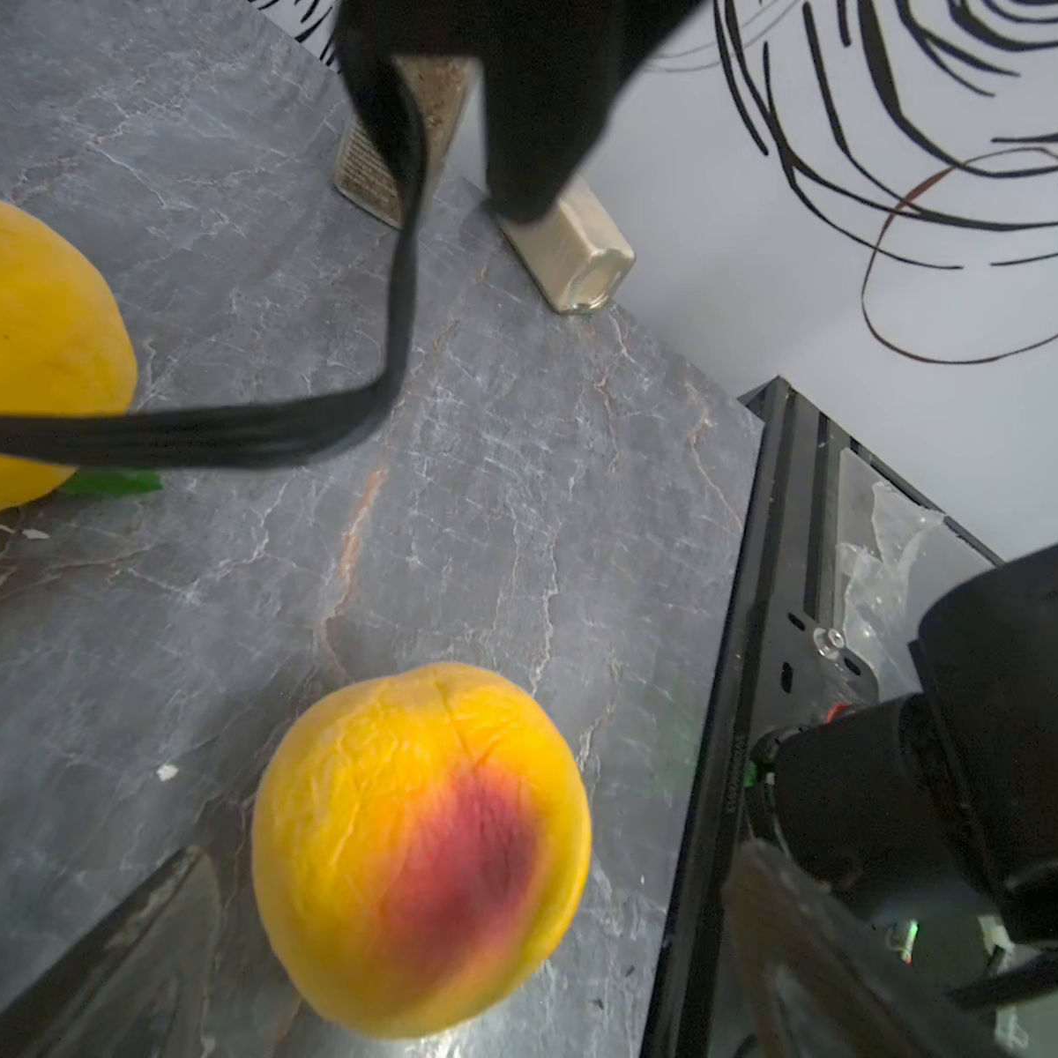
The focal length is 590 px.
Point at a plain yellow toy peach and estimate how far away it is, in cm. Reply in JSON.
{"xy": [419, 824], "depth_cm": 11.2}
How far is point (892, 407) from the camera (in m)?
0.418
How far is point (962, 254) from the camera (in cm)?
35.0
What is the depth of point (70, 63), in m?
0.284
